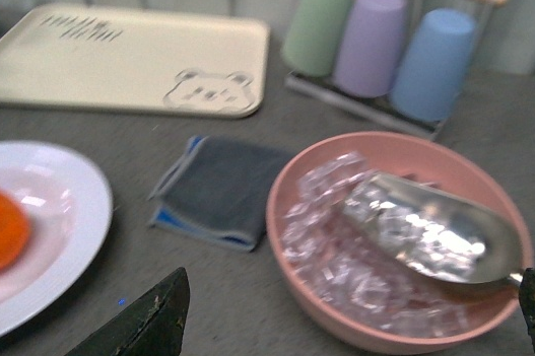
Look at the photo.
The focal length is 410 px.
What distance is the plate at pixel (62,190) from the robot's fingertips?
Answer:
39.0 centimeters
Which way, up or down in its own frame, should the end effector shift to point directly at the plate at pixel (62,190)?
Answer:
down
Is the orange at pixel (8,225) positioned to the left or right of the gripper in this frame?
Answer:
left
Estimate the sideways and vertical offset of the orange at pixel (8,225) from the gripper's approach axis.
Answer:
left: 26.7 centimeters, down: 12.9 centimeters
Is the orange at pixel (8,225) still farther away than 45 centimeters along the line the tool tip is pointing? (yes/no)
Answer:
no
